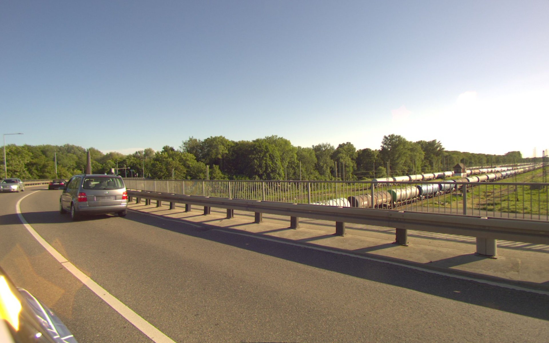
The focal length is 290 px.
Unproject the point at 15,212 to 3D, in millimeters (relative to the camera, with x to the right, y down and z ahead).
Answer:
(-11302, 1805, 12678)

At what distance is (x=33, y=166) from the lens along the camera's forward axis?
67.7m

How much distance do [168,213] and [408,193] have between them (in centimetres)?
843

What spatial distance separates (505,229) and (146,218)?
1020 centimetres

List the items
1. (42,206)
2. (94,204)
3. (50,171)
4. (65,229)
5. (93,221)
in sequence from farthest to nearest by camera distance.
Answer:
(50,171), (42,206), (93,221), (94,204), (65,229)

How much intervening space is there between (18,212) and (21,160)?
70246 mm

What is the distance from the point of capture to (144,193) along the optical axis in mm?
13069

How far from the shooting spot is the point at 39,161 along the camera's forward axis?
6930 cm

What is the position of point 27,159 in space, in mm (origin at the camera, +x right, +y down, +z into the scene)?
(-58905, -2564, 69235)

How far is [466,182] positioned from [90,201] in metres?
10.6

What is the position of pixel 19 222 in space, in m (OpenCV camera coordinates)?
(-8.39, 1.70, 9.54)

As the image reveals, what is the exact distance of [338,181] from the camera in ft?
30.8

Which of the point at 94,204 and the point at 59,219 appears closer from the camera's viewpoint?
the point at 94,204

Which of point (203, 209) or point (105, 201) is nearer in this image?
point (105, 201)

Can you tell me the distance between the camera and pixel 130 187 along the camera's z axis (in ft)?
32.7

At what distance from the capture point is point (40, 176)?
7134 cm

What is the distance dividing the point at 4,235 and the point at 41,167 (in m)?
78.9

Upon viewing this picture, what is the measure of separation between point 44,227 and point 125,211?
2.24m

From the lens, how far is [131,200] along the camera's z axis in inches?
378

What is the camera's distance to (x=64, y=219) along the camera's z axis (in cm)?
1014

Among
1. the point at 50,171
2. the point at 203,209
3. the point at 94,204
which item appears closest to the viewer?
the point at 94,204

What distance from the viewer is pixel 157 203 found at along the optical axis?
12789 mm

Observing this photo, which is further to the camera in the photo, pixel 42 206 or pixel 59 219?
pixel 42 206
